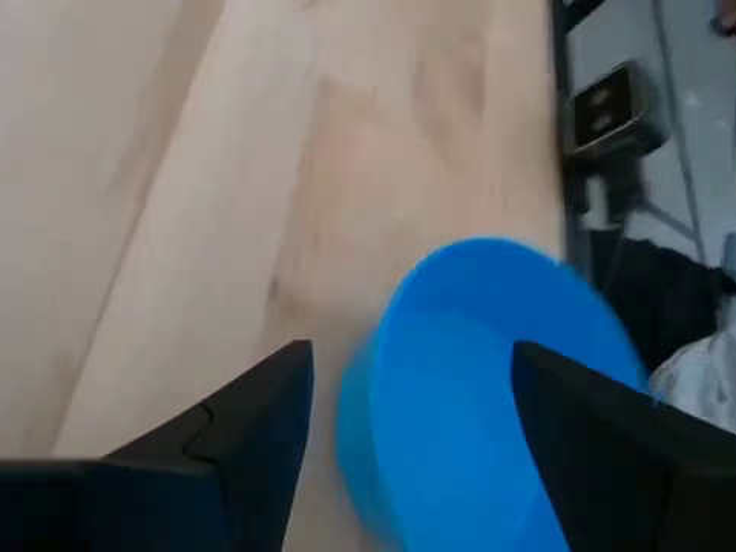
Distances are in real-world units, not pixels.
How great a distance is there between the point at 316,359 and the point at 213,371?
37mm

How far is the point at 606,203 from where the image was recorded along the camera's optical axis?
0.27 m

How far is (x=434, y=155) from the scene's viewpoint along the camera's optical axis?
0.24 meters

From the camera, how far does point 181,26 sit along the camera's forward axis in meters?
0.19

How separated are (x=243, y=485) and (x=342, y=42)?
0.718ft

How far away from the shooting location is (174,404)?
0.488 ft

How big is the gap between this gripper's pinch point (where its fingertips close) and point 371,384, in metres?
0.03

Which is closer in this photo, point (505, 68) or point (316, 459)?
point (316, 459)

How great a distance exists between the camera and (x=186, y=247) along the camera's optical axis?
6.51 inches

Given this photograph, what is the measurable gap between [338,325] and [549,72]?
0.803ft

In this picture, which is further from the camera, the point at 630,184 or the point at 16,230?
the point at 630,184

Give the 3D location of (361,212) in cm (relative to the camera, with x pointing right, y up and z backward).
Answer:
(-0.3, 2.7, -20.9)

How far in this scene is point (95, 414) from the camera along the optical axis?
13.7 cm

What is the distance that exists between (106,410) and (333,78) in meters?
0.16

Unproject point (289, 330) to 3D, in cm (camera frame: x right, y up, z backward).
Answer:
(-2.8, -1.9, -17.6)

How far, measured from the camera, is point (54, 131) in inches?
6.09

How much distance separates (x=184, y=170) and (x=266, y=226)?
0.110ft

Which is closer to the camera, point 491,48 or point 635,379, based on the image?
point 635,379

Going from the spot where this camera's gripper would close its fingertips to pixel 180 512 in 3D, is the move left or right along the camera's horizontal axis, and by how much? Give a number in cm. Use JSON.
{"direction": "left", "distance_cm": 2.9}

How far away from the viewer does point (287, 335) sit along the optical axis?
0.17 meters

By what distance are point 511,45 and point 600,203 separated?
118 mm

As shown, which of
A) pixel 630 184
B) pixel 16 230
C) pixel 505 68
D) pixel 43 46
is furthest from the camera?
pixel 505 68

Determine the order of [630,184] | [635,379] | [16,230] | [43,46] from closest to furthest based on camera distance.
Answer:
1. [16,230]
2. [43,46]
3. [635,379]
4. [630,184]

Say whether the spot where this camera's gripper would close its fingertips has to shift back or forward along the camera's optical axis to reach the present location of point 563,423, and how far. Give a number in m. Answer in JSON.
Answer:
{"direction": "back", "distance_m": 0.026}

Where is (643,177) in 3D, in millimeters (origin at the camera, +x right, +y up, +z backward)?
(146, 52, -261)

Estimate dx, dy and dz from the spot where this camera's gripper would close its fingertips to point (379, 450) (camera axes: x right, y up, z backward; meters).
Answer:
(-0.008, -0.026, -0.022)

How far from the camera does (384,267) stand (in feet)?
0.68
